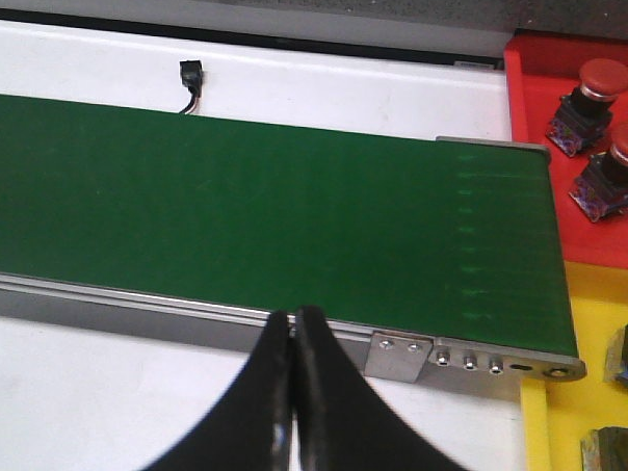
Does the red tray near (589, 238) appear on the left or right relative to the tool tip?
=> Right.
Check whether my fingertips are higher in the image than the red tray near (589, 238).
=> No.
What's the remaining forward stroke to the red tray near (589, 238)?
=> Roughly 10 inches.
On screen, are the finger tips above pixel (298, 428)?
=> Yes.
